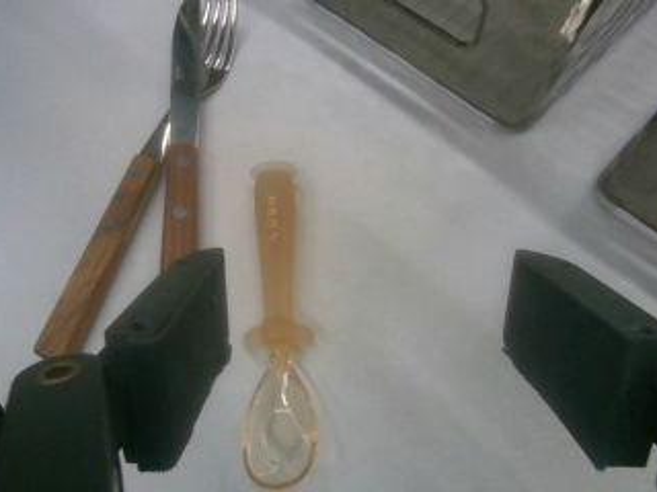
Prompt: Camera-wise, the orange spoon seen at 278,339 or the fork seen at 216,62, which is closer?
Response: The orange spoon.

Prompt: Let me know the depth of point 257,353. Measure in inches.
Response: 7.2 in.

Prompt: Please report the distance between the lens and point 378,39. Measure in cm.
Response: 23.0 cm.

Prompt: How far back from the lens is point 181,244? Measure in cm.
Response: 19.1 cm.

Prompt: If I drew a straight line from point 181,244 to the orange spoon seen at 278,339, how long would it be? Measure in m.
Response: 0.059 m.

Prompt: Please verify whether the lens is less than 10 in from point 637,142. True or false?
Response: True.

